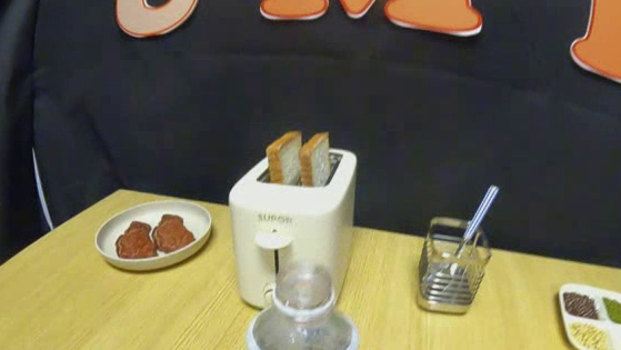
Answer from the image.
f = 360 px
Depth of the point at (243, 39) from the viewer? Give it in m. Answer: 0.608 m
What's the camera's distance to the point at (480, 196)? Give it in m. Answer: 0.545 m
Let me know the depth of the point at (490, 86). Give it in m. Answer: 0.485 m
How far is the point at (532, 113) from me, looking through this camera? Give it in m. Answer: 0.471 m
